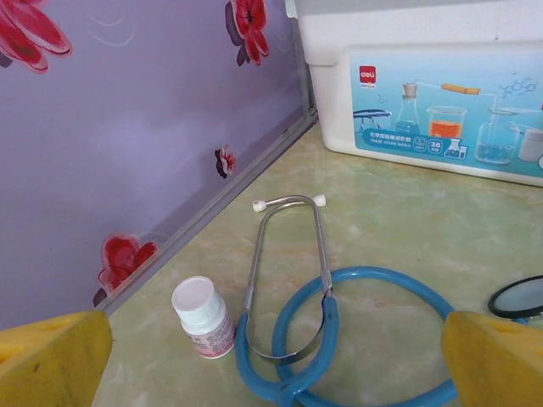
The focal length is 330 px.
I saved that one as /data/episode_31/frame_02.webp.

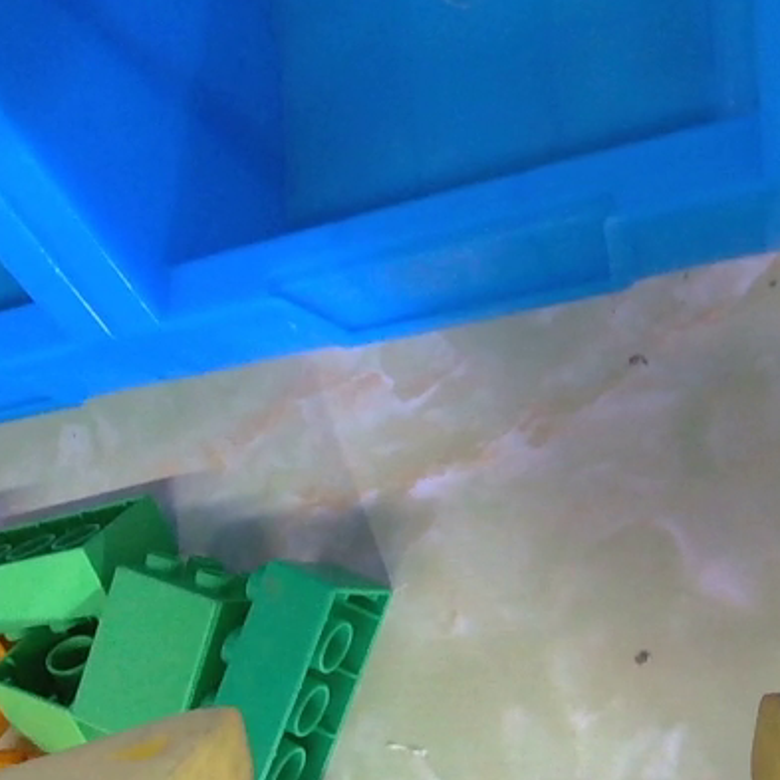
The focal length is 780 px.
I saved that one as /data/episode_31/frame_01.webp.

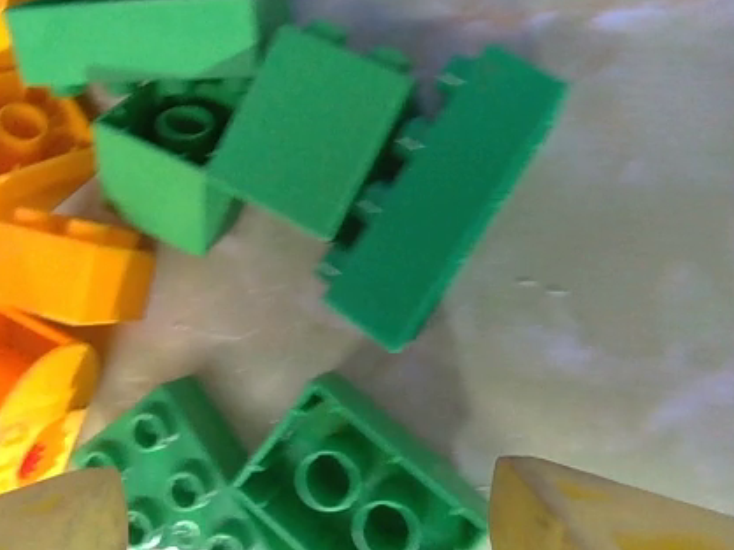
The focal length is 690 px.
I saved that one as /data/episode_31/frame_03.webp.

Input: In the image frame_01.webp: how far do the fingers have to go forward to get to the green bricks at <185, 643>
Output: 76 mm
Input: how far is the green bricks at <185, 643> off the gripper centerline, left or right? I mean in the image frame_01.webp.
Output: left 73 mm
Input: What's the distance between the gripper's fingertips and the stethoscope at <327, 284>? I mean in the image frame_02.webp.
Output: 129 mm
